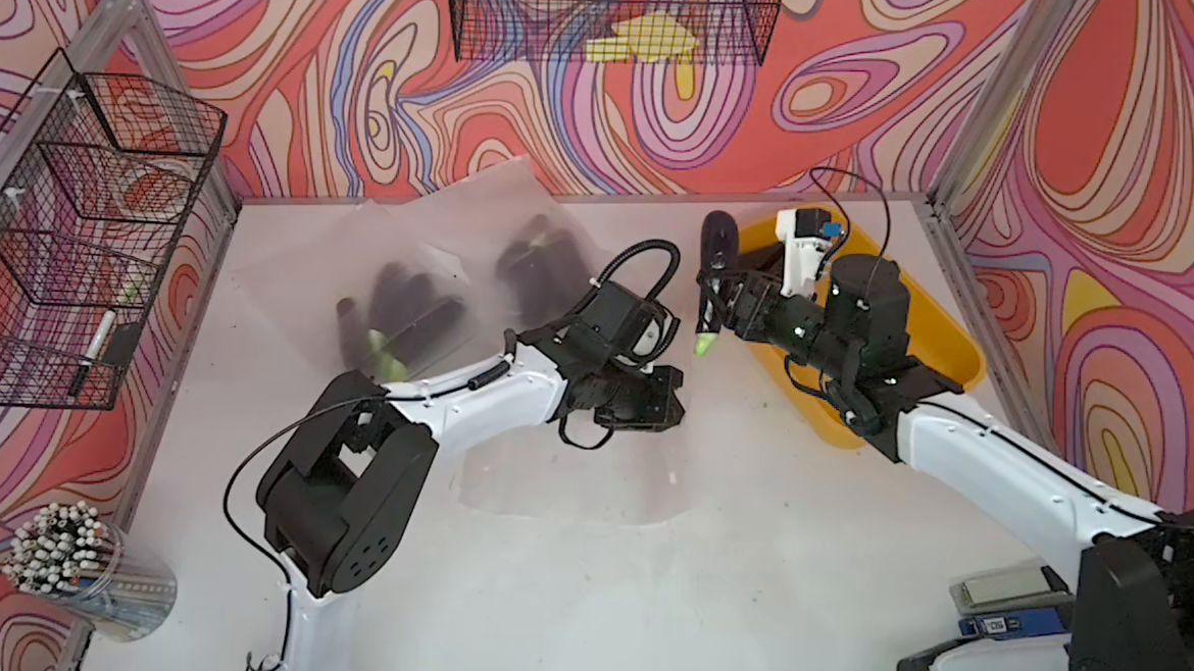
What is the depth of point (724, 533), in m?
0.885
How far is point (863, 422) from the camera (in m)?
0.632
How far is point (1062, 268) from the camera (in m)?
0.971
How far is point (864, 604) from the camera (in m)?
0.837
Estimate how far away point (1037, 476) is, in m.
0.510
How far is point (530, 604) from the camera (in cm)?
83.8
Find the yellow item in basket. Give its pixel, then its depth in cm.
(647, 37), 92.7 cm
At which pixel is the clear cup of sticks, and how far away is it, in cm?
(71, 554), 69.3 cm
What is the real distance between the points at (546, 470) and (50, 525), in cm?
51.4
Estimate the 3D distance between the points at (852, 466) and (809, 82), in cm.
55.3
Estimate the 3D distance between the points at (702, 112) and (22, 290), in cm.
89.4
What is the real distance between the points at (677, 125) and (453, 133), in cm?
34.8
